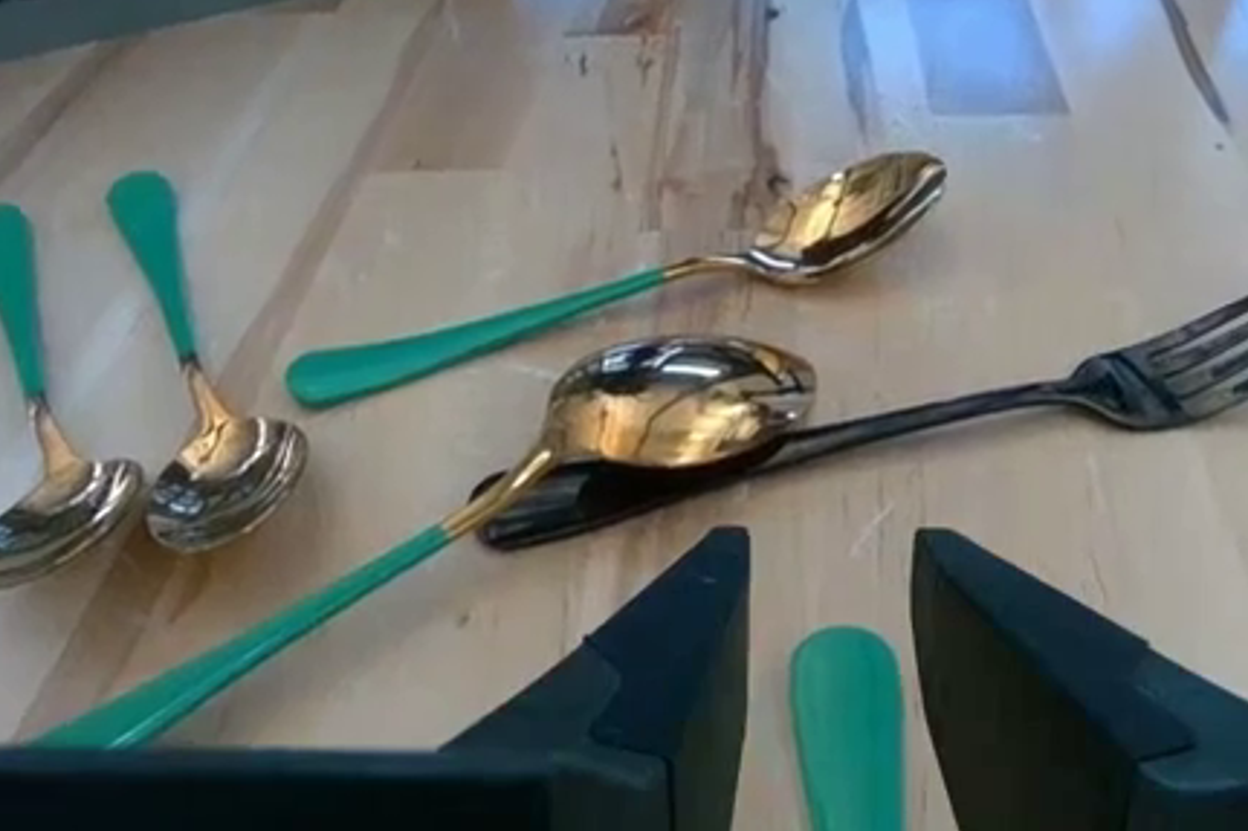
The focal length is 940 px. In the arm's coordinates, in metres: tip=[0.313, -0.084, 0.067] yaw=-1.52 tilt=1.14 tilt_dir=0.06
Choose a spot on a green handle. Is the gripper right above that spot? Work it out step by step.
Green handle: pixel (852, 768)
Spot straight below the gripper: (795, 818)
Error right in the picture ≈ 0.010 m
Error up in the picture ≈ 0.007 m
Picture right, in the arm's axes = (cos(yaw), sin(yaw)) = (cos(-1.52), sin(-1.52)) = (0.051, -0.999)
Picture up, in the arm's axes = (-sin(yaw), cos(yaw)) = (0.999, 0.051)
Move = error right × picture right + error up × picture up = 0.010 × (0.051, -0.999) + 0.007 × (0.999, 0.051) = (0.008, -0.010) m
New position = tip + move = (0.313, -0.084) + (0.008, -0.010) = (0.321, -0.094) m
Length of the move = √(0.008² + (-0.010)²) = 0.013 m
Lined up (within 0.02 m)? 0.013 < 0.02, so yes
